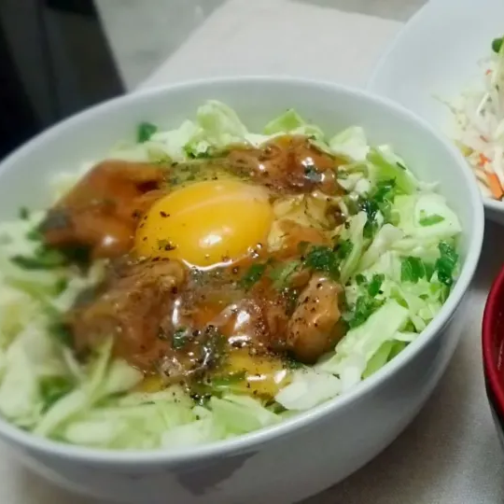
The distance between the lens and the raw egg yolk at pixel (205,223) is 35.4 cm.
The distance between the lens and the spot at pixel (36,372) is 31.8 cm.
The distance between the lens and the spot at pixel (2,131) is 46.5 cm.
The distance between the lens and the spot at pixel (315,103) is 38.9 cm.
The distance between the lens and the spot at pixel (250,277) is 34.2 cm.
